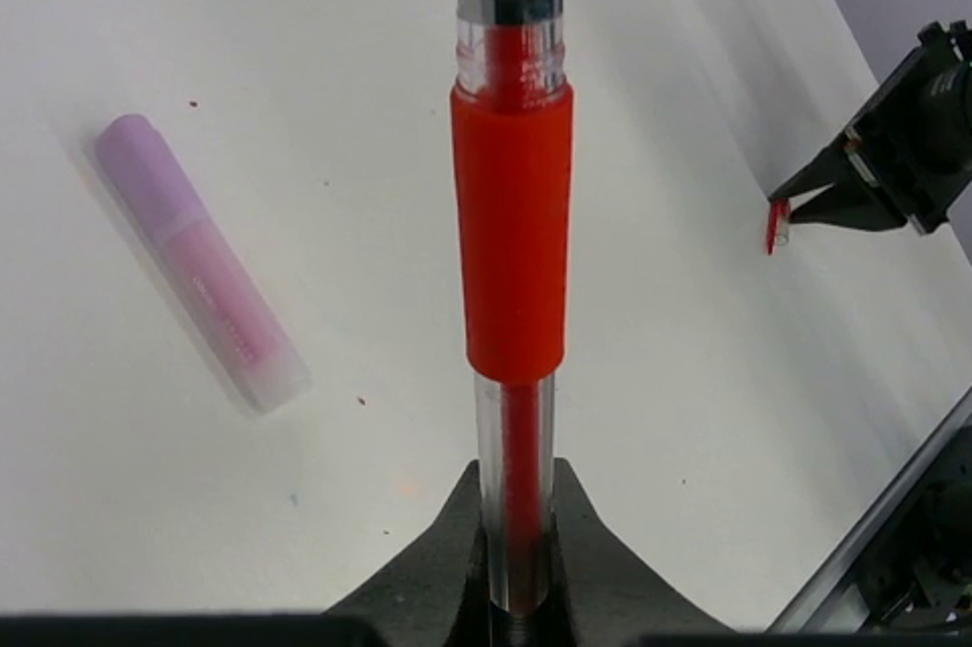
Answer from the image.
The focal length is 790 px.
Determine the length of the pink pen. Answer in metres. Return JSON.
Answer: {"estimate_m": 0.116}
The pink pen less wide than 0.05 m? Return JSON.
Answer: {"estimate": true}
